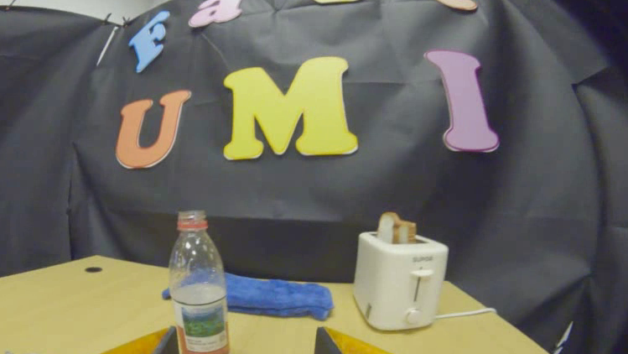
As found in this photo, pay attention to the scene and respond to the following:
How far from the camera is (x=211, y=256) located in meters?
0.228

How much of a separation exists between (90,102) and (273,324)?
3.866 ft

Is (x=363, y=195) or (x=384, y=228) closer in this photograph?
(x=384, y=228)

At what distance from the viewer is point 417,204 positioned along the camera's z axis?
537mm

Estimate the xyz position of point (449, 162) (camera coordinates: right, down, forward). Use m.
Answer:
(0.291, -0.044, 0.522)

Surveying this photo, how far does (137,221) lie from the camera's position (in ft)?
2.172

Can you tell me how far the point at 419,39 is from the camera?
0.589 metres

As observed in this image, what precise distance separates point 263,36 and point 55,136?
895mm

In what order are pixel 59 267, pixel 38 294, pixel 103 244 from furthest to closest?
pixel 103 244, pixel 59 267, pixel 38 294

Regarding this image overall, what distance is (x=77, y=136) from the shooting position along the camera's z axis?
2.572ft

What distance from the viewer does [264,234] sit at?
0.594 metres

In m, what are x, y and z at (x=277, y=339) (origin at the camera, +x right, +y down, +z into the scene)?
(-0.040, 0.257, 0.314)

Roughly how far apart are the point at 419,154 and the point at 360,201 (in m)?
0.172

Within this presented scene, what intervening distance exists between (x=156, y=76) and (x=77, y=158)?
49.5 cm

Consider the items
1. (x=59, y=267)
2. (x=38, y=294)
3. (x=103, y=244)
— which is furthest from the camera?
(x=103, y=244)

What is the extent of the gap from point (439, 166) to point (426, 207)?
10.1 centimetres

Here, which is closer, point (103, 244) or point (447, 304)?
point (447, 304)

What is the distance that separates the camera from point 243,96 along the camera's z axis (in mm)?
669

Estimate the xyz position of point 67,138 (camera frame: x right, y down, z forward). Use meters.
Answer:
(-0.959, -0.229, 0.739)

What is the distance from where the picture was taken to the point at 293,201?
59.1 centimetres

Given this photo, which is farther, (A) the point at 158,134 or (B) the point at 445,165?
(A) the point at 158,134

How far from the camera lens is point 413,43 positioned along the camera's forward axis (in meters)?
0.591

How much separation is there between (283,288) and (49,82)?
1.276 m
